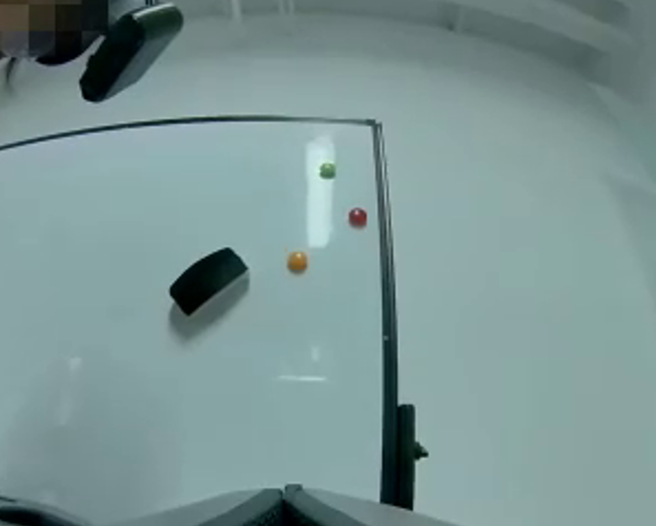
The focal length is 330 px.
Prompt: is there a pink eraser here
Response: Nope

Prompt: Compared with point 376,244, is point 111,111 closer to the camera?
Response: Nope

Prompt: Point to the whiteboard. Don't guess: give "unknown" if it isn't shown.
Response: 91,379

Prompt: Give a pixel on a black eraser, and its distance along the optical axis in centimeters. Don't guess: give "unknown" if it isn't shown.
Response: 210,281, 42.0 centimetres

